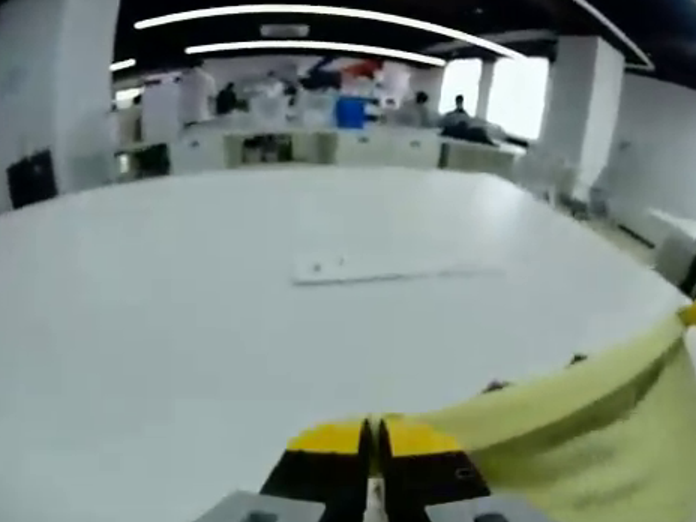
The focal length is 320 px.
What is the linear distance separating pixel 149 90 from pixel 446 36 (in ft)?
19.011

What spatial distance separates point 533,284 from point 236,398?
37.6 centimetres

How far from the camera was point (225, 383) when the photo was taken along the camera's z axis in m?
0.215

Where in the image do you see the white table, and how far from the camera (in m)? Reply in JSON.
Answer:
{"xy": [177, 306], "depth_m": 0.294}

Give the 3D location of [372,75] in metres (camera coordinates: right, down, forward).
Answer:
(0.444, -3.866, 5.827)

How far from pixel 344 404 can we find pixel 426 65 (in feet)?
24.021

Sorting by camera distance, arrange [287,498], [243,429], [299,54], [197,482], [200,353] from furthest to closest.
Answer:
[299,54], [200,353], [243,429], [197,482], [287,498]

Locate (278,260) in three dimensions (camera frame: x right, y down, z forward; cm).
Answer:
(-8.6, -0.2, 38.9)

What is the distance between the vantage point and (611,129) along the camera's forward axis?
9.528 feet

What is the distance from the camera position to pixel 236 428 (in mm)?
182

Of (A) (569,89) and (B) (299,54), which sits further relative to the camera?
(B) (299,54)

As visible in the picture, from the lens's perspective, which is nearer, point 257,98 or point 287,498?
point 287,498

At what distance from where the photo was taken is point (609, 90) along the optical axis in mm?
2674

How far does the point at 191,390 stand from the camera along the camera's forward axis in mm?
204

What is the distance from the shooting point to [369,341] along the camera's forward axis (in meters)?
0.268

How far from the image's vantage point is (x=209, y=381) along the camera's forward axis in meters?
0.215

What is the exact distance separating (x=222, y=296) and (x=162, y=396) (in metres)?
0.136

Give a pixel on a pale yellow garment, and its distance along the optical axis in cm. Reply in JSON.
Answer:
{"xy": [584, 435], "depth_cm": 14.2}

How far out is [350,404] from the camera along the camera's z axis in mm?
208
